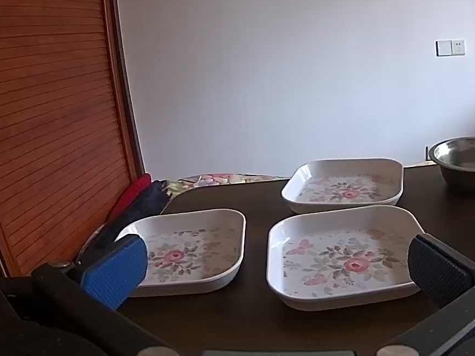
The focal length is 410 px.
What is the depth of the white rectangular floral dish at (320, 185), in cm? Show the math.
Real size ≈ 16.0 cm
Edges: (283, 189), (402, 178)
Apparent size = √((402 - 283)² + (189 - 178)²) = 120 px
Distance from the camera = focal length · real size / apparent size = 410 · 16.0 / 120 = 54.7 cm
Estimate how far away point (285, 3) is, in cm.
213.5
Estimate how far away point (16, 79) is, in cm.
80.4
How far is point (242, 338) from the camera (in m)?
0.291
